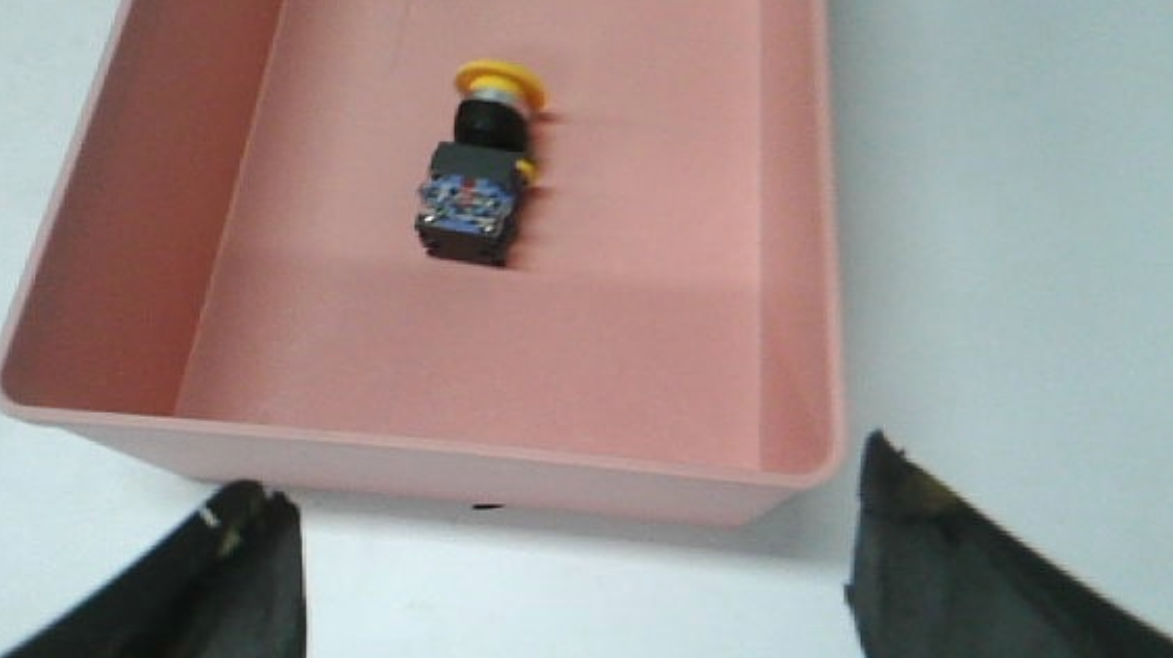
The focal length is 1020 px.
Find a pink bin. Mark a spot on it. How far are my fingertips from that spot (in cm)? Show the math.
Where the fingertips would meet: at (576, 548), depth ≈ 11.7 cm
Pink bin: at (234, 311), depth ≈ 40.5 cm
Forward = object depth - fingertip depth = 40.5 - 11.7 = 28.8 cm
Right of the fingertips ≈ -12.7 cm
Down from the fingertips ≈ -1.5 cm
Total distance = √(forward² + right² + down²) = √(28.8² + (-12.7)² + (-1.5)²) = 31.5 cm
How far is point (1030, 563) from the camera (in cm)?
8.8
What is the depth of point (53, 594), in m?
0.367
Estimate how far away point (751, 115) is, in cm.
43.6
